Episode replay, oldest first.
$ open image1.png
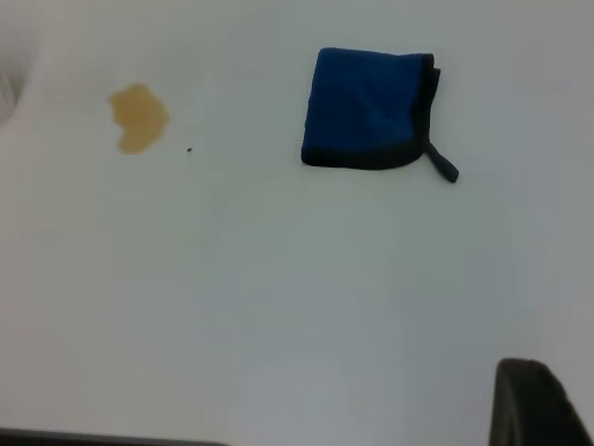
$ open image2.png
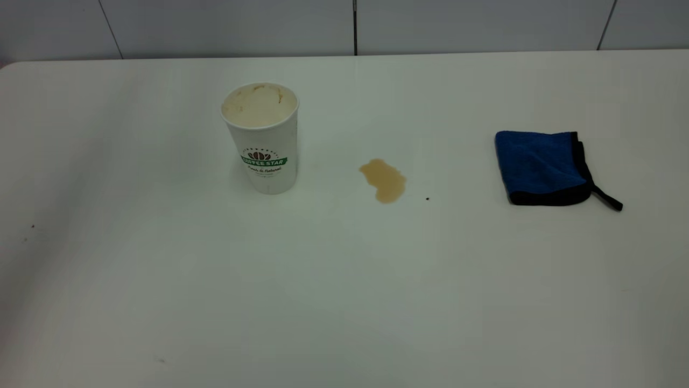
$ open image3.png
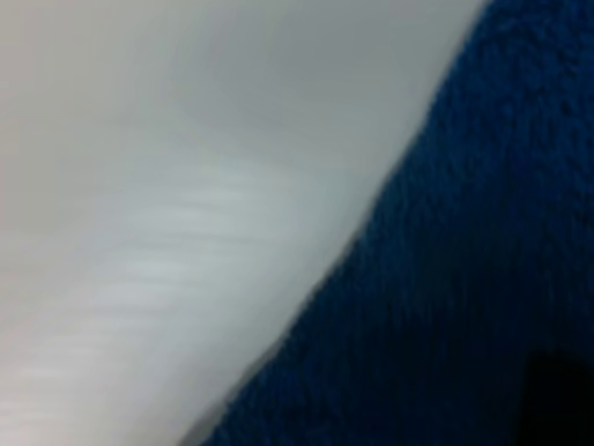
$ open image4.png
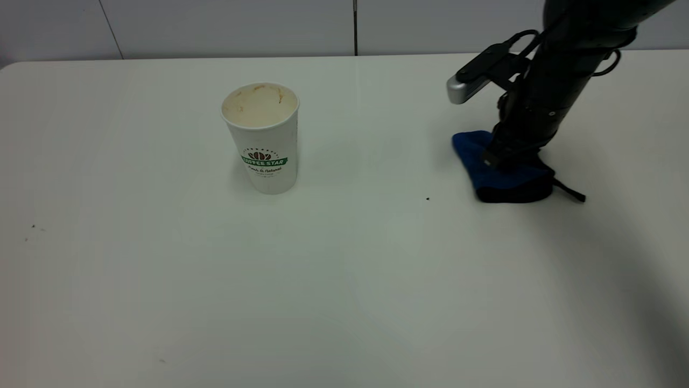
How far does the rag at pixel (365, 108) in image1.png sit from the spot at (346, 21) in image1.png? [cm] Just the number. 12.0
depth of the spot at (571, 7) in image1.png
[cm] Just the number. 66.3
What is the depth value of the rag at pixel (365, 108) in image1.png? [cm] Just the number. 59.4
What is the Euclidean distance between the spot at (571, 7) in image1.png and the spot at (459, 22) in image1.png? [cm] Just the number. 10.8
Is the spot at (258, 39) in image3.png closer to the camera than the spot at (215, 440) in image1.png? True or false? True.
